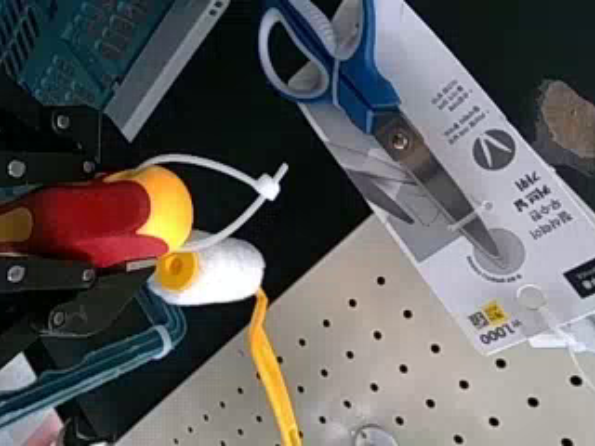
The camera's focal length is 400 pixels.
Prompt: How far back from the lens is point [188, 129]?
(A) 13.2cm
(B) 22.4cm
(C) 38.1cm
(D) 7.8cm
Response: C

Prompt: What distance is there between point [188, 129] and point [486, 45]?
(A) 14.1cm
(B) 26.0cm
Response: B

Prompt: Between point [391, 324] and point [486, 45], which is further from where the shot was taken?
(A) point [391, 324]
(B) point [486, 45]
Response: A

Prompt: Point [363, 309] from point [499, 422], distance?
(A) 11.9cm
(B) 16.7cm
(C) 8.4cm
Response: A

